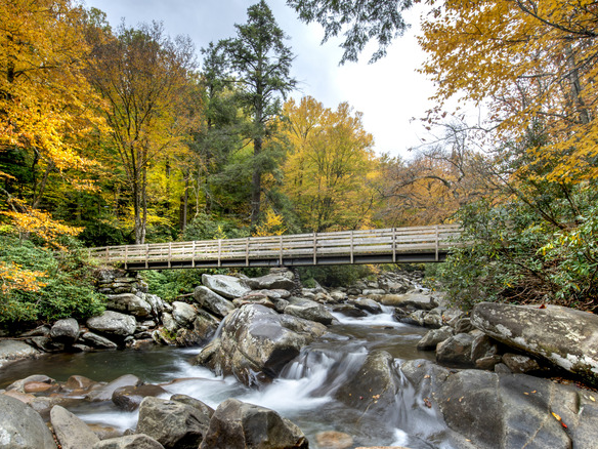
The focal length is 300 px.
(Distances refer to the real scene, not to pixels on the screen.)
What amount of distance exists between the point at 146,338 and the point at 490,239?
10949mm

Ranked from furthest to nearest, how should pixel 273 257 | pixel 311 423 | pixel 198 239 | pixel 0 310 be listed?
pixel 198 239, pixel 273 257, pixel 0 310, pixel 311 423

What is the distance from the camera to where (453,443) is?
13.1ft

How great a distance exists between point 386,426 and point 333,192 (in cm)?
1606

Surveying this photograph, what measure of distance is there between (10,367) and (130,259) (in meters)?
7.06

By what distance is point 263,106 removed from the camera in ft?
69.7

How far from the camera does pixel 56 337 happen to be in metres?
9.35

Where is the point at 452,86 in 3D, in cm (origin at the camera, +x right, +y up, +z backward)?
(315, 283, -628)

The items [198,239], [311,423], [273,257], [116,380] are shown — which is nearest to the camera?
[311,423]

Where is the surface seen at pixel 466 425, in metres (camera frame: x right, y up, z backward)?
(2.22, -2.67, -4.06)

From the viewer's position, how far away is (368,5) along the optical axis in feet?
18.9

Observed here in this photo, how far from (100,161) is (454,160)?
18502mm

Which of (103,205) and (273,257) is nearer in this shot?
(273,257)

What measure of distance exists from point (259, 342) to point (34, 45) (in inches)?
380

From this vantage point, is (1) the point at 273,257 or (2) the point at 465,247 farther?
(1) the point at 273,257

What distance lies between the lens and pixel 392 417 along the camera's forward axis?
4.82 metres

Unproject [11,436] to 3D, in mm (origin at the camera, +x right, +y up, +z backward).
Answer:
(-2968, -2184, -3126)

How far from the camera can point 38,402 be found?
522 centimetres

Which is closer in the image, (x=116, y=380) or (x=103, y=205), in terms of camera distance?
(x=116, y=380)

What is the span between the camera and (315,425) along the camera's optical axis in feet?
16.5

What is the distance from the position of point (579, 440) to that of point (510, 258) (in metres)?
3.48

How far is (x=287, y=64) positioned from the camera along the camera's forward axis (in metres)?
21.1

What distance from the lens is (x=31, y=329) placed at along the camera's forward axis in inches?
373
